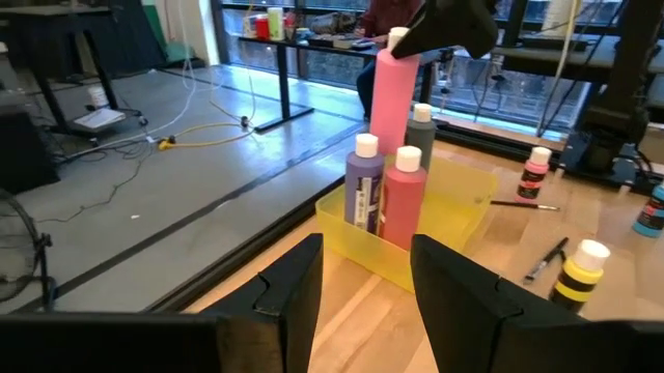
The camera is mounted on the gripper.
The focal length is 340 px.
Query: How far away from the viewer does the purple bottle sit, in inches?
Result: Approx. 16.3 inches
